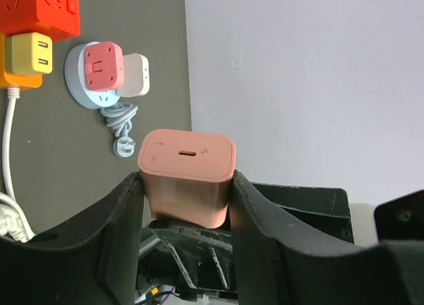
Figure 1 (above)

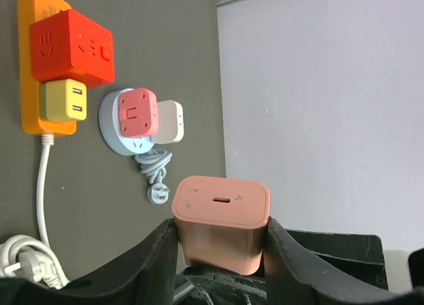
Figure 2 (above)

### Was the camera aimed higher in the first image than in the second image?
no

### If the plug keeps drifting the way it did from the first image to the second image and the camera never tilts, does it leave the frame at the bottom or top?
bottom

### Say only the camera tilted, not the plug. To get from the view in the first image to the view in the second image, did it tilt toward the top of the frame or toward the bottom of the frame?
toward the top of the frame

